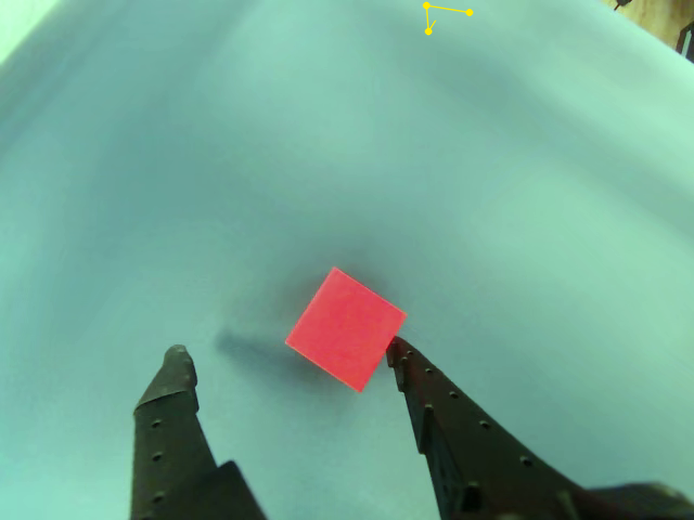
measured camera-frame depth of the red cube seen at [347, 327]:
4 in
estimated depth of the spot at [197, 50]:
6 in
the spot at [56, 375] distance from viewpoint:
5 in
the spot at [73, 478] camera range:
5 in
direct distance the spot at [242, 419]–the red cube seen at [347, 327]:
3 in
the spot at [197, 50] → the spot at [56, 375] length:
7 in
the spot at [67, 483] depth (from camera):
5 in
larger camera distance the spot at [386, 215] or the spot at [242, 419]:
the spot at [386, 215]
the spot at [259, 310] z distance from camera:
5 in
